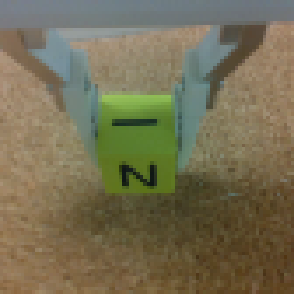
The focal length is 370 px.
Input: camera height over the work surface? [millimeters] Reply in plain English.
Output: The lens's height over the work surface is 165 mm.
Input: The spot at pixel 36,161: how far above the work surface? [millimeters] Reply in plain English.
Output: Measured up from the work surface, the spot at pixel 36,161 is at 0 mm.
